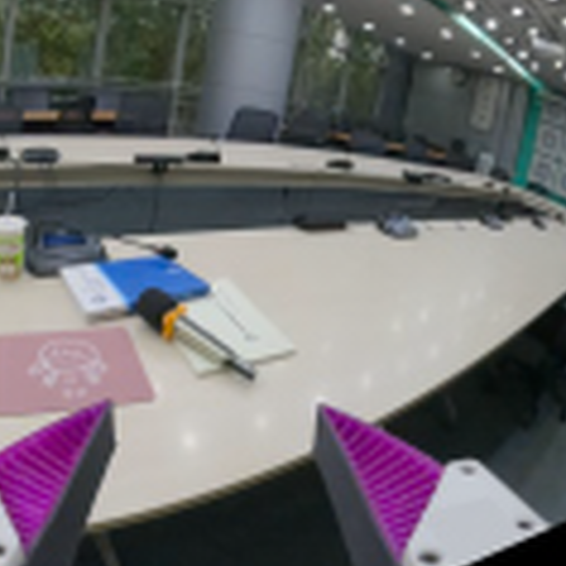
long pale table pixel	column 400, row 318
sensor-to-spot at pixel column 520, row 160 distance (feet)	26.4
